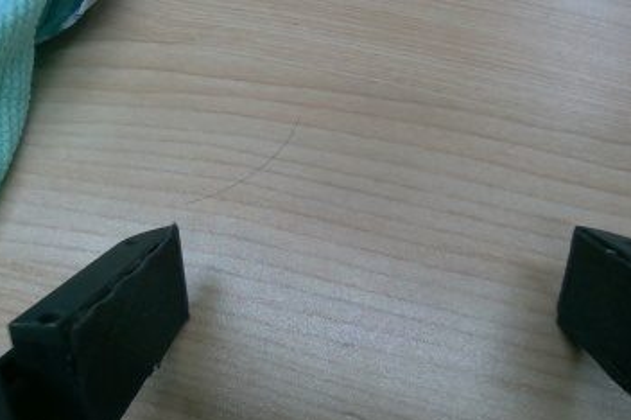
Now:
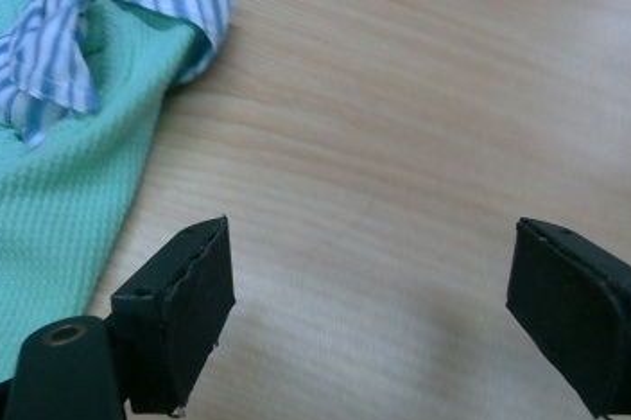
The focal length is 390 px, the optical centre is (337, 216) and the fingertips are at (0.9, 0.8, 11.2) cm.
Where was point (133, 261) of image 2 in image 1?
[14, 229]
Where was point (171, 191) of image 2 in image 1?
[59, 149]
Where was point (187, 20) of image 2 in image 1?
out of view
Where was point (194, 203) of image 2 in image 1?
[87, 159]
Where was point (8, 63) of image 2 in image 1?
out of view
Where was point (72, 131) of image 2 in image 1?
out of view
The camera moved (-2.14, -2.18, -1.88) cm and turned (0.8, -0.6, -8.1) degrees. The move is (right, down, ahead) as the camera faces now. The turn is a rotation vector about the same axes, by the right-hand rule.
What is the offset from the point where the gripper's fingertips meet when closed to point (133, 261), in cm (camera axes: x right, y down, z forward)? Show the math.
Same point in image 1: (14, 229)
Lens distortion: small
Without the rotation = (14, 229) rotated by (-0.8, 0.6, 8.1) degrees = (22, 189)
Shift in x = 22 - 133 = -111 px
Pixels from centre = 22 - 337 = -315 px
Depth = (focal length * move right - pixels from centre * move ahead) / shift = (390 * (-2.14) - (-315) * (-1.88)) / (-111) = (-834.6 - 592.2) / (-111) = -1426.8 / (-111) = 12.9 cm
Right of the camera = (x - centre x) * depth / focal length = (133 - 337) * 12.9 / 390 = -6.7 cm
Down from the camera = (y - centre y) * depth / focal length = (261 - 216) * 12.9 / 390 = 1.5 cm
Offset = (right, down, depth) - fingertips = (-6.7, 1.5, 12.9) - (0.9, 0.8, 11.2) = (-7.6, 0.7, 1.7) cm
Between the fingers? no
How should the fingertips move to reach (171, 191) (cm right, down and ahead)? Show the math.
Same point in image 1: (59, 149)
Lens distortion: small
Without the rotation = (59, 149) rotated by (-0.8, 0.6, 8.1) degrees = (78, 117)
Shift in x = 78 - 171 = -93 px
Pixels from centre = 78 - 337 = -259 px
Depth = (focal length * move right - pixels from centre * move ahead) / shift = (390 * (-2.14) - (-259) * (-1.88)) / (-93) = (-834.6 - 486.92) / (-93) = -1321.52 / (-93) = 14.2 cm
Right of the camera = (x - centre x) * depth / focal length = (171 - 337) * 14.2 / 390 = -6.0 cm
Down from the camera = (y - centre y) * depth / focal length = (191 - 216) * 14.2 / 390 = -0.9 cm
Offset = (right, down, depth) - fingertips = (-6.0, -0.9, 14.2) - (0.9, 0.8, 11.2) = (-6.9, -1.7, 3.0) cm
Between the fingers? no
